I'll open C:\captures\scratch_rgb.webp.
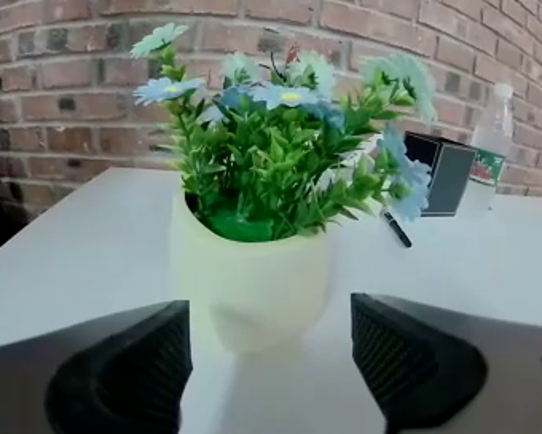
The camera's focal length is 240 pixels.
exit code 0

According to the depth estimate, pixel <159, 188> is 332 millimetres from the camera.
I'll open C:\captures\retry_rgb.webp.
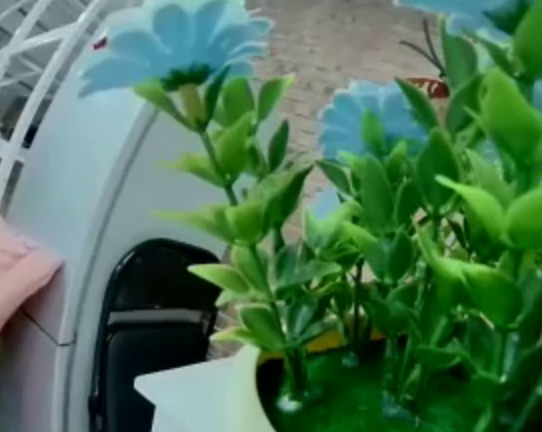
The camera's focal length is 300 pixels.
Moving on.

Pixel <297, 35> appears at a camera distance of 1449 millimetres.
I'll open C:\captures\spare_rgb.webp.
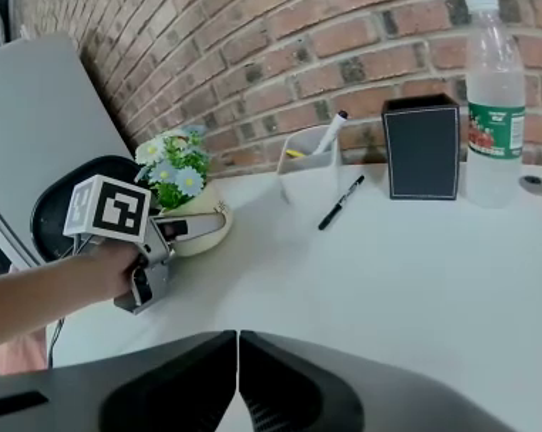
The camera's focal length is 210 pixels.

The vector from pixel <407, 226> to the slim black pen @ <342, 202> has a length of 97 millimetres.
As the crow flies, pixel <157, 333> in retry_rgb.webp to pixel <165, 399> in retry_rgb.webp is 378 millimetres.
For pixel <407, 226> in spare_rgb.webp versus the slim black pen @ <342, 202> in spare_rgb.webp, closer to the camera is pixel <407, 226> in spare_rgb.webp.
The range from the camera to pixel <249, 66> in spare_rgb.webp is 396 millimetres.
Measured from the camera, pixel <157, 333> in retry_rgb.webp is 896 millimetres away.
